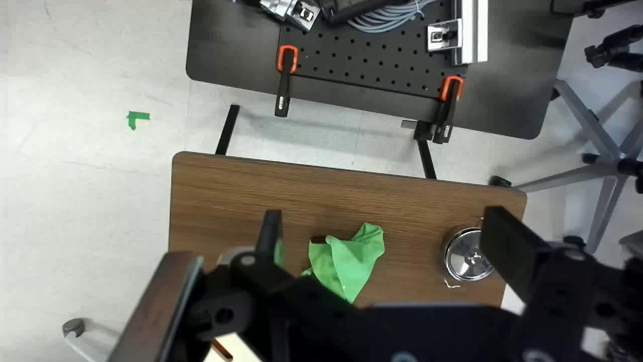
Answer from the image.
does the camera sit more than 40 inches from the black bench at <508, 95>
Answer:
No.
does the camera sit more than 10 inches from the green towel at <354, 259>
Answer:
Yes.
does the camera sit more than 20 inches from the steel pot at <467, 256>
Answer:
Yes.
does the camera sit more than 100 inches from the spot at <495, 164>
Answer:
No.
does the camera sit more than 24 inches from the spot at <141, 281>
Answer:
Yes.
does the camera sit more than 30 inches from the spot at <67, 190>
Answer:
Yes.
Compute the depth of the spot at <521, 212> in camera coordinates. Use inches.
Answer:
26.3 inches from the camera.
